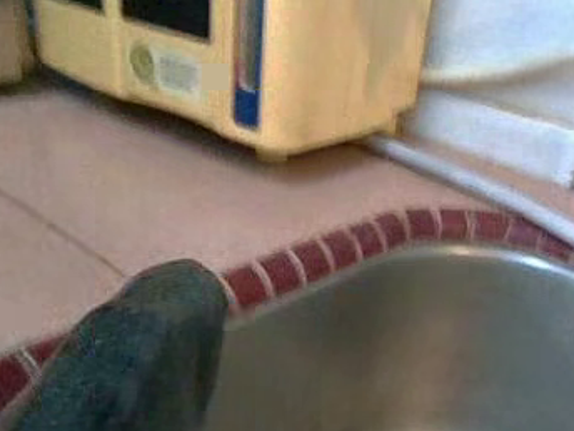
Estimate depth: the point at (321,266). Measure in centimetres. -> 29.1 cm
Measure how far the point at (114,104) and the point at (321,266) are from each other. Measure in centimetres. -> 22.7 cm
closest to cam between the point at (489,423) and the point at (69,381)? -> the point at (69,381)
